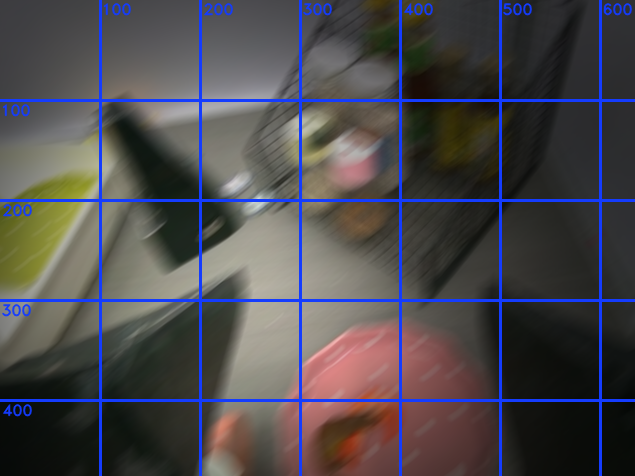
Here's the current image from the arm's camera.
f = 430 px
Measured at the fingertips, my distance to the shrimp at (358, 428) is 274 millimeters.
